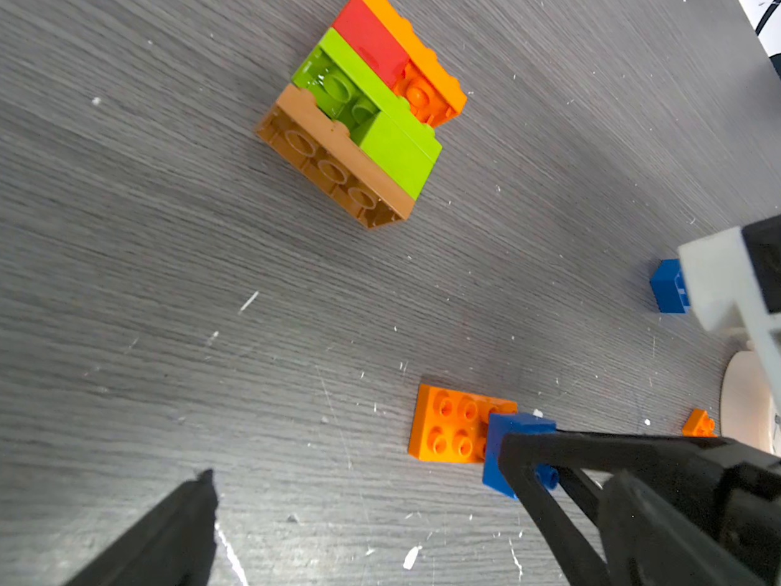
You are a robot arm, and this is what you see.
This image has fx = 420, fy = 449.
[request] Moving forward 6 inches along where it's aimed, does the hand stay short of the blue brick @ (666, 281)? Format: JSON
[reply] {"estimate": true}
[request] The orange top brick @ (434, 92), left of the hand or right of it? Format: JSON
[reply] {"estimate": "right"}
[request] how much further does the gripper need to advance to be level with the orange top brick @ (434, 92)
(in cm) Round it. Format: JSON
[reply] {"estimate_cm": 14}
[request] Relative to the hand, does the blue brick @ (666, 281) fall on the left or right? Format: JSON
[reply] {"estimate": "right"}
